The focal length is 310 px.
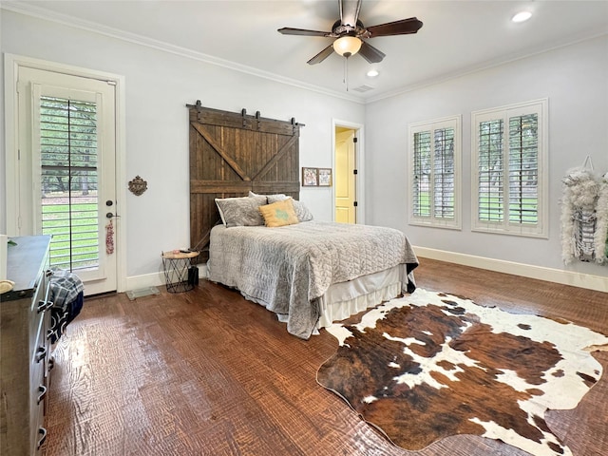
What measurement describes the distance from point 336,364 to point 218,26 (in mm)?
3647

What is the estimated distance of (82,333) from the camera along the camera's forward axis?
2682mm

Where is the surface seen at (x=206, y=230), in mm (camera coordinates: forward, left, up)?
(4379, 1356, -33)

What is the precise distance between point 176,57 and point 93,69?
99cm

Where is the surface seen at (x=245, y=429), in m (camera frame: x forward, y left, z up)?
(1.59, 0.30, -1.02)

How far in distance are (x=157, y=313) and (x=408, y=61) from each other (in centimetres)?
459

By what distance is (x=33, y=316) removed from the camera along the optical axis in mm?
1130

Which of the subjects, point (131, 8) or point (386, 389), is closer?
point (386, 389)

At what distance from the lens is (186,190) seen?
165 inches

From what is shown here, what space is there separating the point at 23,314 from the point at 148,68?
3758 millimetres

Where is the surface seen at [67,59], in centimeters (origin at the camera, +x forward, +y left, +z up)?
(333, 250, 179)

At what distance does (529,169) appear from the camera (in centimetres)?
427

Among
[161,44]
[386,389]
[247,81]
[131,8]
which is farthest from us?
[247,81]

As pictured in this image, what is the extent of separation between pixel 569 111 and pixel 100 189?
5.70 meters

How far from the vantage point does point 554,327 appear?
2.76m

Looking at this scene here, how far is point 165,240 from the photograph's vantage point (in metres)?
4.06

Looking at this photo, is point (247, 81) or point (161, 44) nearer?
point (161, 44)

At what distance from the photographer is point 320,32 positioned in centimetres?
311

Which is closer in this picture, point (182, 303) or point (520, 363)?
point (520, 363)

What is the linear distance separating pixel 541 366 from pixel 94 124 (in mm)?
4616

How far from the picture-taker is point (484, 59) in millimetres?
4488

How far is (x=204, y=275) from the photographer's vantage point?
438 centimetres

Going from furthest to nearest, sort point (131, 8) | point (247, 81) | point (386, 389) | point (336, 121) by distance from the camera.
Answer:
point (336, 121) > point (247, 81) > point (131, 8) > point (386, 389)
